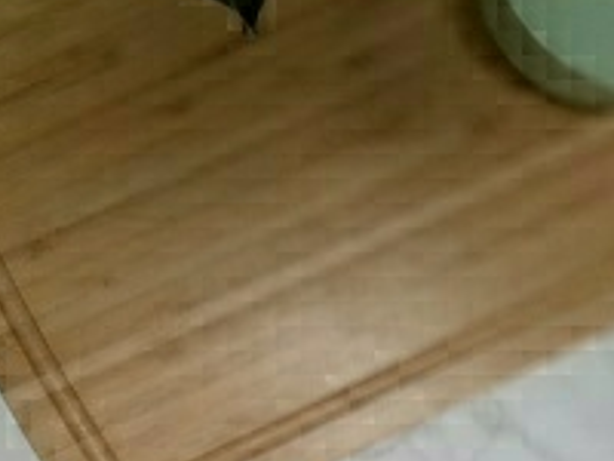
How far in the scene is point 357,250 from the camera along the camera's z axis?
1.270 ft

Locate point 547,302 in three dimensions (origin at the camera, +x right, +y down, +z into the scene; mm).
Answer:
(99, 30, 391)

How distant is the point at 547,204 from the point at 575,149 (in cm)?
2.6

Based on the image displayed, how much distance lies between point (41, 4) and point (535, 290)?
23.5 cm

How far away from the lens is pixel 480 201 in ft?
1.285

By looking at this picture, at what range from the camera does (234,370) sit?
14.96 inches

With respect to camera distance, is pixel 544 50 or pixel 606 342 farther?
pixel 606 342

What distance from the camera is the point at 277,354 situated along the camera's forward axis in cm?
38.2

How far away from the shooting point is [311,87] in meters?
0.392

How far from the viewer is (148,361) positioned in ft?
1.242

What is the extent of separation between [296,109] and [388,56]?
1.75 inches

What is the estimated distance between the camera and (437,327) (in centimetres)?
38.6

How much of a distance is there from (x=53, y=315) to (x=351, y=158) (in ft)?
0.446

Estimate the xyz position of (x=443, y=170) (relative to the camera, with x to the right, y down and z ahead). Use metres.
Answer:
(0.057, -0.025, 0.391)

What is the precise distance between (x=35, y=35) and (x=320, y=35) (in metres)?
0.118

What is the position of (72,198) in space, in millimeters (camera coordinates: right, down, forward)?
(-95, -13, 383)

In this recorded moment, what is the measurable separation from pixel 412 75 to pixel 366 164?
0.042 metres

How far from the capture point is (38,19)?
0.389 meters

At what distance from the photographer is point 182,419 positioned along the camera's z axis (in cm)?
37.7
